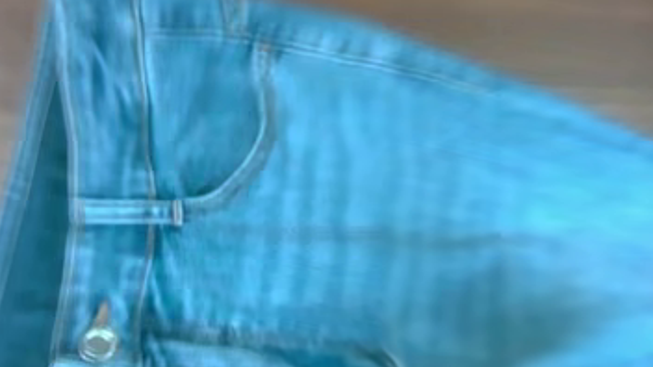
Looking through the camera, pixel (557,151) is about 37.9 cm away.
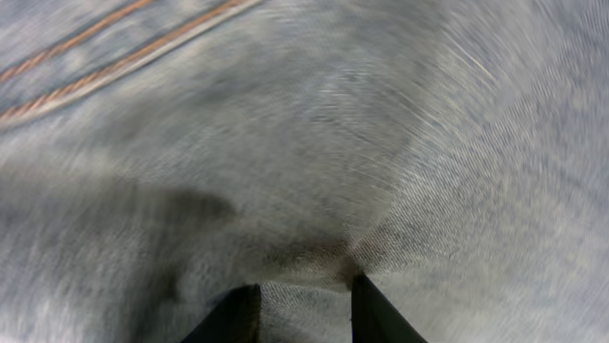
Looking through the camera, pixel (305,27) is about 7.1 cm away.
